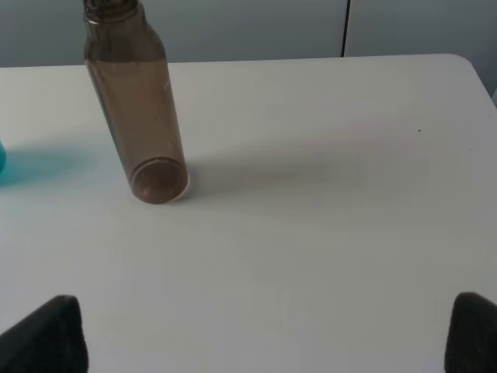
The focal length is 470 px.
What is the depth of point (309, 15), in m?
0.720
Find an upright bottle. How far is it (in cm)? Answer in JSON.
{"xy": [140, 109], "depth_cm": 38.6}
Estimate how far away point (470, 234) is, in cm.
45.3
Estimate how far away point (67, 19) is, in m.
0.746
